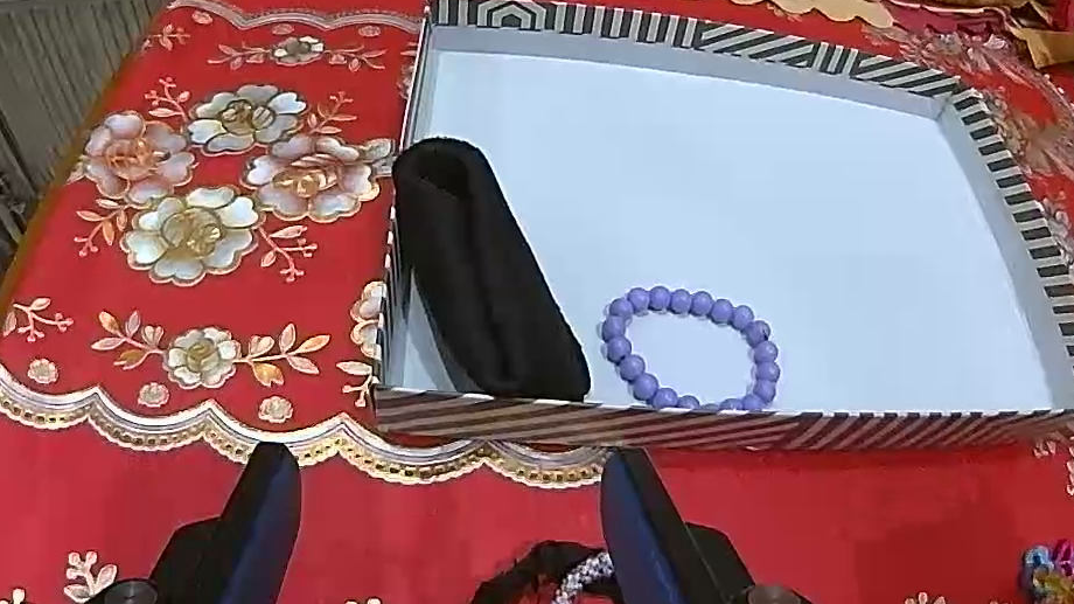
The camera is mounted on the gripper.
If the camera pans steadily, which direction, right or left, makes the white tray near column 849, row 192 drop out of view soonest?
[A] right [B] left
B
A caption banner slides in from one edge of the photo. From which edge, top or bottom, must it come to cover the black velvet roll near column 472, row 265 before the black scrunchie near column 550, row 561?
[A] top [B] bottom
A
